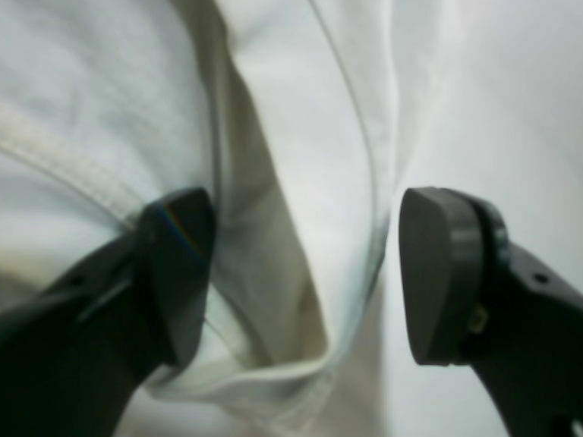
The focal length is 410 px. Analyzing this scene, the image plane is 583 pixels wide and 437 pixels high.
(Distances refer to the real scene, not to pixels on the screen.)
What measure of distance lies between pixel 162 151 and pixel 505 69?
0.379ft

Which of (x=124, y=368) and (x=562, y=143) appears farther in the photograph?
(x=562, y=143)

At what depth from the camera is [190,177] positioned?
0.371ft

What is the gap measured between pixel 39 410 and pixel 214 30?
97 millimetres

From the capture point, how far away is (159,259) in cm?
8.4

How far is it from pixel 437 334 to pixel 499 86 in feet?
0.324

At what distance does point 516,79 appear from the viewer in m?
0.139

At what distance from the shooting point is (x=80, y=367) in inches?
2.77

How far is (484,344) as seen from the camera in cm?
8.1

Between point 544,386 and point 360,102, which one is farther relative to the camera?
point 360,102

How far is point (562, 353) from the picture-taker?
0.064m

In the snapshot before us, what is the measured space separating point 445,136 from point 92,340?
0.117m

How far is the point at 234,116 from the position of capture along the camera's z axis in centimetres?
11.3

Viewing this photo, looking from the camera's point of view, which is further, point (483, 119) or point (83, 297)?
point (483, 119)

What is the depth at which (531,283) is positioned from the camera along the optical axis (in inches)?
2.77

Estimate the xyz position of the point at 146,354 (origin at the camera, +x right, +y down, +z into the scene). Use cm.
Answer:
(-3.0, 2.8, 8.6)

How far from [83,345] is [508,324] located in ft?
0.251

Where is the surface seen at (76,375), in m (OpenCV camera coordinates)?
(-0.036, 0.026, 0.070)

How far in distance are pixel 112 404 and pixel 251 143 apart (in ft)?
0.225

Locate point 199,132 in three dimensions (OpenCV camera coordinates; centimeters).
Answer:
(-2.5, -2.3, 11.5)

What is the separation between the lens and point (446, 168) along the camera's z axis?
5.30 inches
